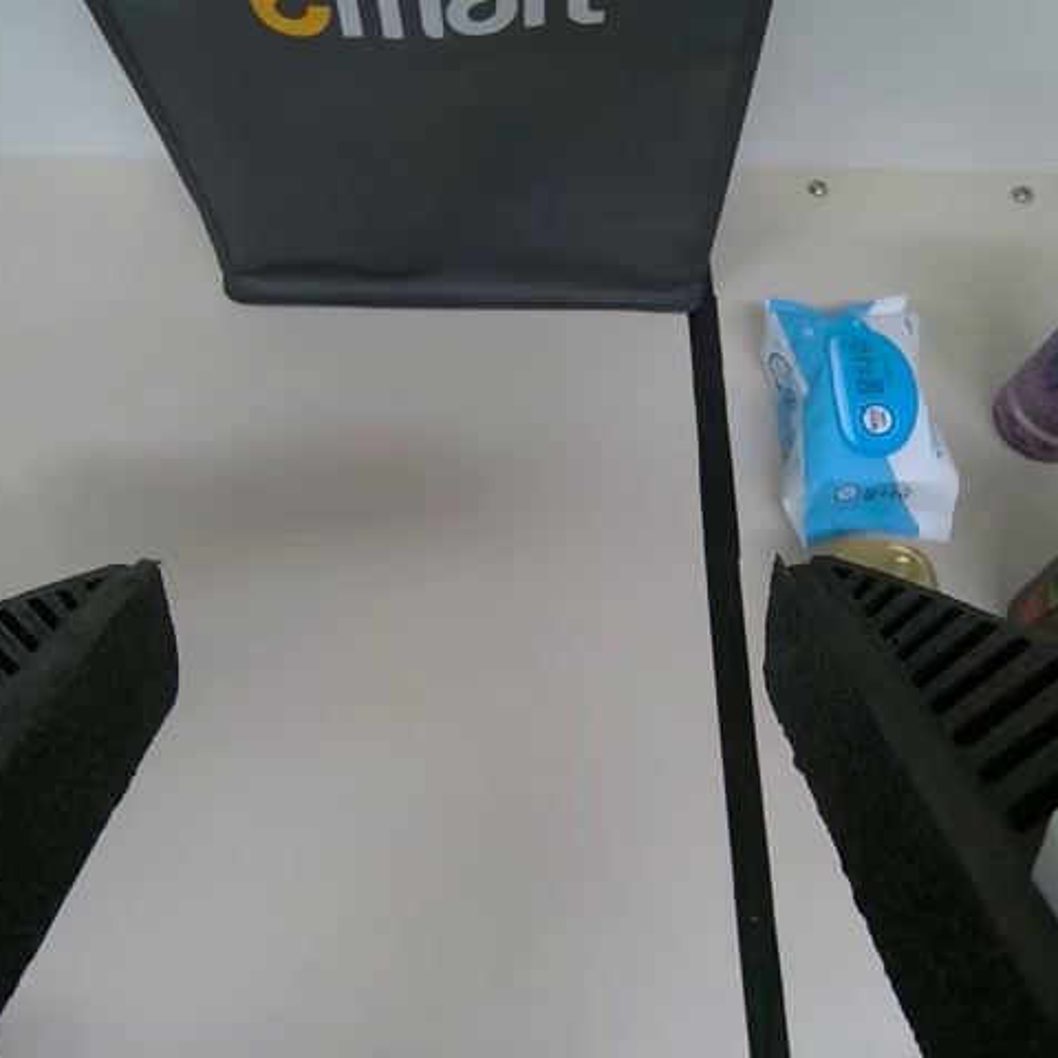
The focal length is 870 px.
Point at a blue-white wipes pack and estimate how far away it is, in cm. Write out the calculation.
Pixel: (871, 472)
Edges: (778, 430), (926, 410)
Size in pixels = √((926 − 778)² + (430 − 410)²) = 149 px
True size ≈ 7.7 cm
Distance from the camera = focal length × true size / size in pixels = 870 × 7.7 / 149 = 45.0 cm
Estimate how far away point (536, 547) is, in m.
0.47
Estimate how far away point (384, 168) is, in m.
0.45
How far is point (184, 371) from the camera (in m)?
0.52
